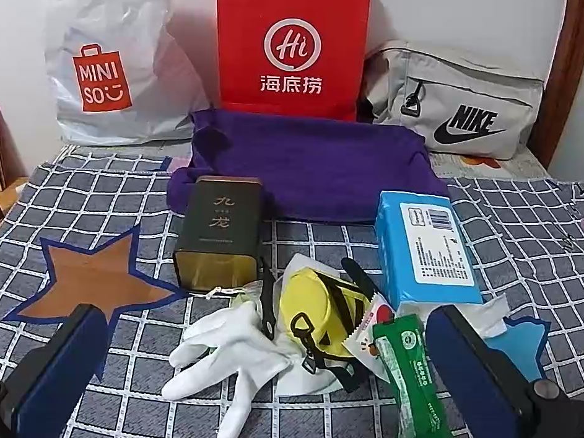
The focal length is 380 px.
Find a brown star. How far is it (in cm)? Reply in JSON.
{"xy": [87, 276], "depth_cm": 37.9}
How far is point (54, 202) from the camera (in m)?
0.472
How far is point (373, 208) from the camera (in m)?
0.449
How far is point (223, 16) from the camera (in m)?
0.523
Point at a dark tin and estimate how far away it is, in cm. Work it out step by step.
Position in the image: (222, 231)
Opposite edges: (178, 234), (261, 234)
Apparent span = 261 − 178 = 83 px
True span ≈ 8.0 cm
Distance = focal length × true span ÷ apparent span = 380 × 8.0 ÷ 83 = 36.6 cm
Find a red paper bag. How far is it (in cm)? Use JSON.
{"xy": [292, 35], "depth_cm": 53.4}
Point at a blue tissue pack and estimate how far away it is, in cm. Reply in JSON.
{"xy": [426, 246], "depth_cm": 36.0}
